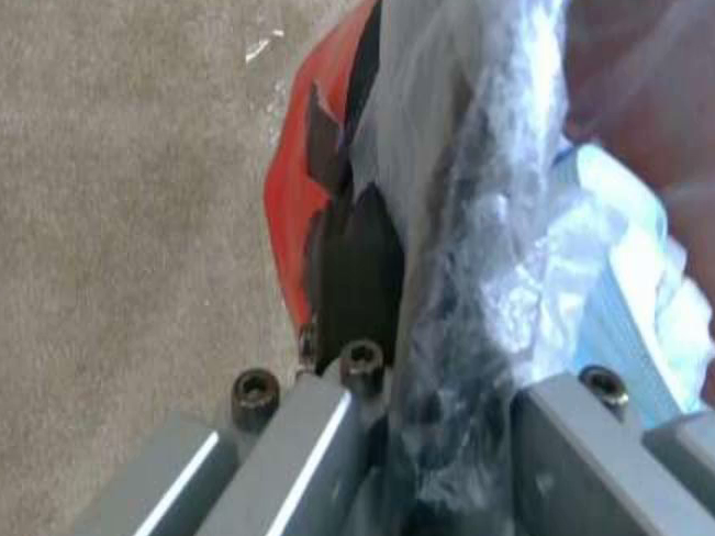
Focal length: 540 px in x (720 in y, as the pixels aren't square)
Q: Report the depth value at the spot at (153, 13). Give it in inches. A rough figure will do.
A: Approximately 20 inches.
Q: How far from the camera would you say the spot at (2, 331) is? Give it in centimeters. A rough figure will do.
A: Approximately 43 centimeters.
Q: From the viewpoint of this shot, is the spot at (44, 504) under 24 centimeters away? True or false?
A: False.
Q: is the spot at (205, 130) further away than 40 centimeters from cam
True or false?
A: True.
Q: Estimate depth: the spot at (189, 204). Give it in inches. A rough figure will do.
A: Approximately 20 inches.
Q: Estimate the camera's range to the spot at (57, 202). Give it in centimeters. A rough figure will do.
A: Approximately 45 centimeters.
